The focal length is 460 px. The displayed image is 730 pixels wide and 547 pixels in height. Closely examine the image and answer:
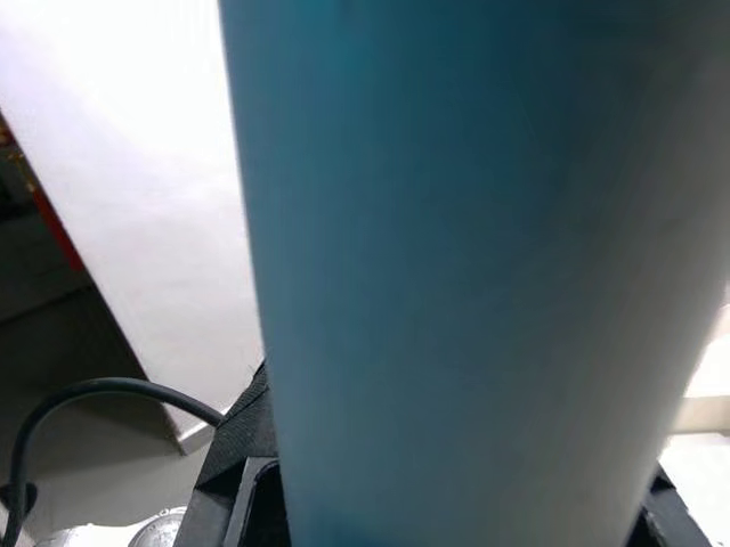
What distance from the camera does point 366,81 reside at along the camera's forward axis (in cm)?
3.7

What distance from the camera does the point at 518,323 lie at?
44mm

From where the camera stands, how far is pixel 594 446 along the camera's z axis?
0.05 m

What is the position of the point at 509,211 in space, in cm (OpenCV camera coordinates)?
(1.2, -0.5, 4.0)

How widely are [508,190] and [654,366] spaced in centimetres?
2.7

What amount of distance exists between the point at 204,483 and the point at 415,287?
0.04 m

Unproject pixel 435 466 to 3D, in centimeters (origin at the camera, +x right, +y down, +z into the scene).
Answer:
(0.8, 2.3, 5.3)

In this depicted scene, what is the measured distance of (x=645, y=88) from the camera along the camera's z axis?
0.04 m

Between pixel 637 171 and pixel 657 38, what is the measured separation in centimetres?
1.0

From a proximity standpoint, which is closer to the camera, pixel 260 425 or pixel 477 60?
pixel 477 60

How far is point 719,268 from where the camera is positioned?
0.05 meters

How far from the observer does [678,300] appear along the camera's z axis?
0.05 metres

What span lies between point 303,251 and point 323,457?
0.03 meters

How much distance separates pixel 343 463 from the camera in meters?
0.06

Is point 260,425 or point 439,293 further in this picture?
point 260,425

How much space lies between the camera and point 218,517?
2.37 inches

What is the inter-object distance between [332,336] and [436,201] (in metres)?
0.02

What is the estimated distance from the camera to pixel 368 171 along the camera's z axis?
1.56 inches

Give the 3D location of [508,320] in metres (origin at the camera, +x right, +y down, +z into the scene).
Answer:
(0.014, 0.005, 0.044)
